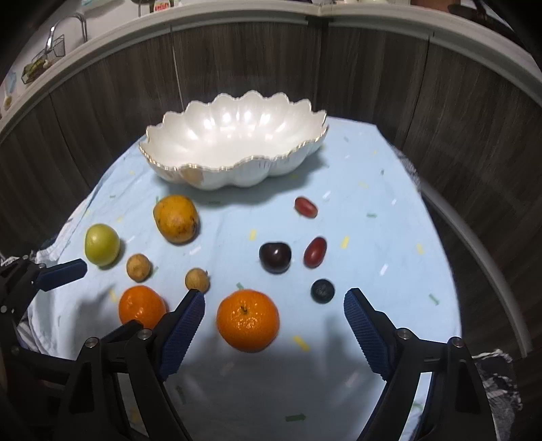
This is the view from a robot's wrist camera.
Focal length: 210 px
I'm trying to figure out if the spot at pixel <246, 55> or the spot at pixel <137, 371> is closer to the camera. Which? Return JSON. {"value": "spot at pixel <137, 371>"}
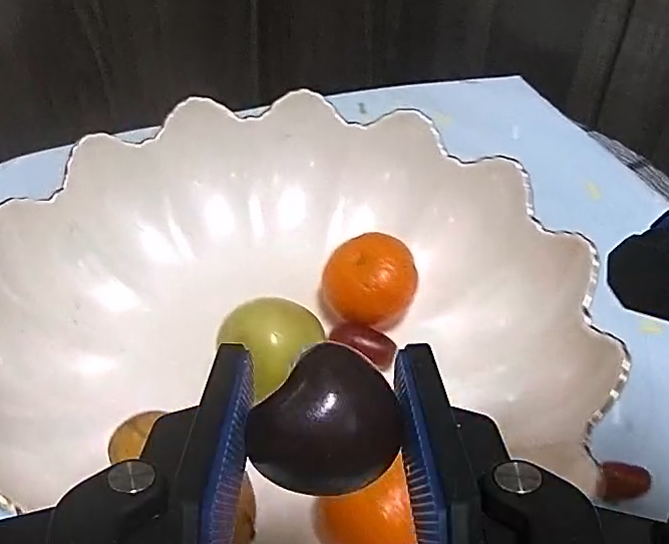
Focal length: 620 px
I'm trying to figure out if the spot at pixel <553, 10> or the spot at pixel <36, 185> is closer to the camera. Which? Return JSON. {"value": "spot at pixel <36, 185>"}
